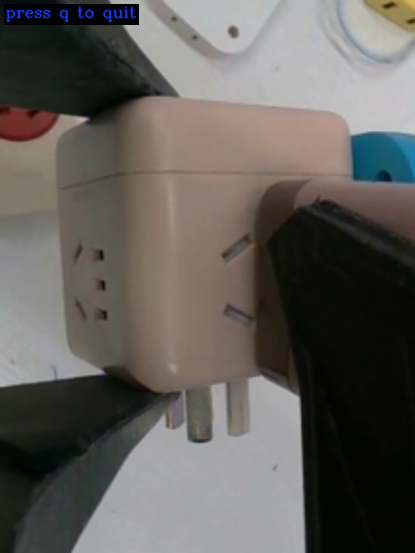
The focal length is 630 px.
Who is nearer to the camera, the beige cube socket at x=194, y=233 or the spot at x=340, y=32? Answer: The beige cube socket at x=194, y=233.
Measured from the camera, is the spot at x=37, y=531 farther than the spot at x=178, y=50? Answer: No.
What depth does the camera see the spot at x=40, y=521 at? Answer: Around 2.9in.
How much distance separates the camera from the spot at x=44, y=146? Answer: Around 10.5in.
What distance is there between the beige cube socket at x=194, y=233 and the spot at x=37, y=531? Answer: Around 2.5in.
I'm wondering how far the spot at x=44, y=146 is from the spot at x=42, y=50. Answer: Around 7.1in.
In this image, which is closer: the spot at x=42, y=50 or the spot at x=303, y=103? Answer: The spot at x=42, y=50.
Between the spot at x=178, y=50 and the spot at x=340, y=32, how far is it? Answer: Around 3.7in.
